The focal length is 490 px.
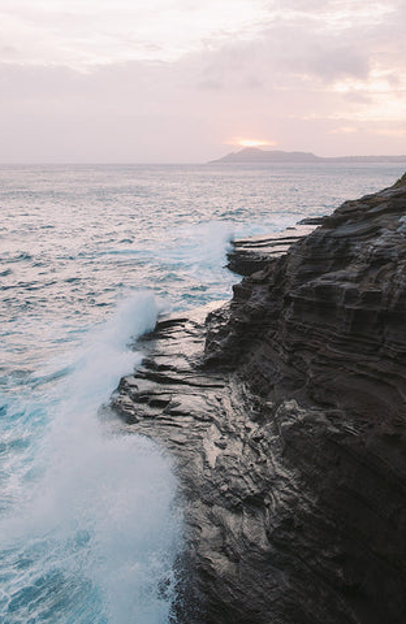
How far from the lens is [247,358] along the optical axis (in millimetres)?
13515

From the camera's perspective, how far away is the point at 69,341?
21.2 m

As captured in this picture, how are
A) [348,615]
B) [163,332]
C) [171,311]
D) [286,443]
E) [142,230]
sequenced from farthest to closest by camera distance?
[142,230], [171,311], [163,332], [286,443], [348,615]

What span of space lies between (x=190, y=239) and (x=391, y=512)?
3882cm

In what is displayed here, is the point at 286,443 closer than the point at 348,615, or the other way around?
the point at 348,615

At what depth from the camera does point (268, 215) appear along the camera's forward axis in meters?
59.1

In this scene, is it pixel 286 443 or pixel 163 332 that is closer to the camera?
pixel 286 443

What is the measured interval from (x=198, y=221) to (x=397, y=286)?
47383 mm

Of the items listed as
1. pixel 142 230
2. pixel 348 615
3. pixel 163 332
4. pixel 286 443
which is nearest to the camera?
pixel 348 615

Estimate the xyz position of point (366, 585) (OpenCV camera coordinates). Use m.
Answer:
(2.22, 3.71, 6.68)

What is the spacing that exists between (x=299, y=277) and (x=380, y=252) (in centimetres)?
236

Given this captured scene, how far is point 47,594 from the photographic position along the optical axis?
8.83 m

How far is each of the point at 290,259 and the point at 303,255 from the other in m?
0.84

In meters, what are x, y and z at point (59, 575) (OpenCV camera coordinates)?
(-2.65, 4.86, 9.17)

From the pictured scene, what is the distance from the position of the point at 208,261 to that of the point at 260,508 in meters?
27.3

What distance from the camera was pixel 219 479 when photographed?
971 centimetres

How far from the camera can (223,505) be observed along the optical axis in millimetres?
9149

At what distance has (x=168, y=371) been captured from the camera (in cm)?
1487

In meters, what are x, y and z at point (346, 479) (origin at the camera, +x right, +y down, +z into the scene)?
(2.18, 2.53, 7.44)

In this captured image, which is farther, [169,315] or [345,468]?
[169,315]

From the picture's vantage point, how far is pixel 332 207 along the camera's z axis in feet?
218

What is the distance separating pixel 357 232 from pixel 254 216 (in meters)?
47.1

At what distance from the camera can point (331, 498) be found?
752 centimetres
